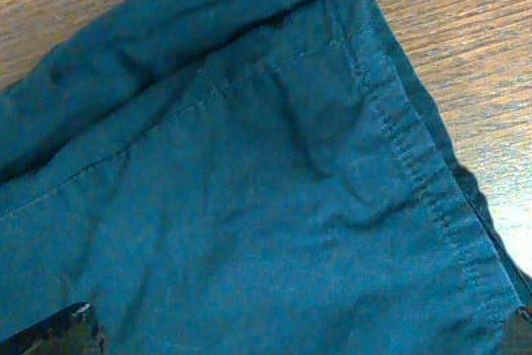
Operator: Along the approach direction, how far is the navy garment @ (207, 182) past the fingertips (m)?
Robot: 0.083m ahead.
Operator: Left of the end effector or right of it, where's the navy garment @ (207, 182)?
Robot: Left, as far as I can tell.
